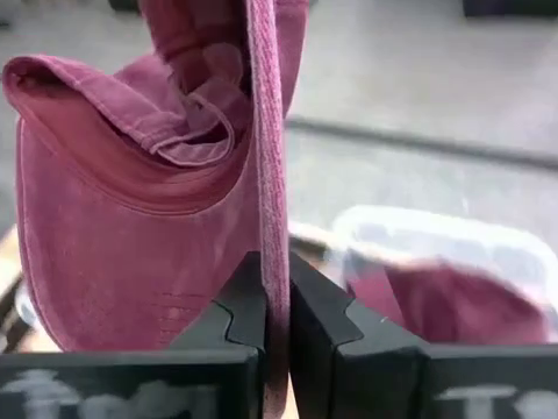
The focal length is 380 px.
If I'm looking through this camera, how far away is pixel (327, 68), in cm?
220.4 cm
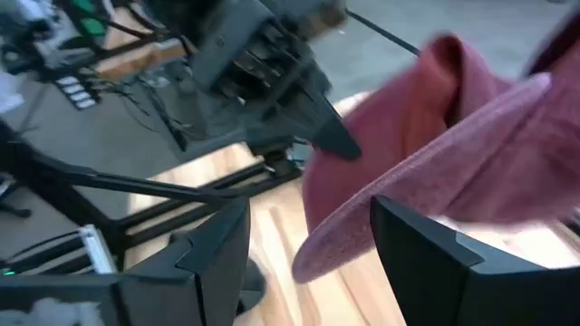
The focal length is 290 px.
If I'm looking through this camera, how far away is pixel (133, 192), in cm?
51.4 cm
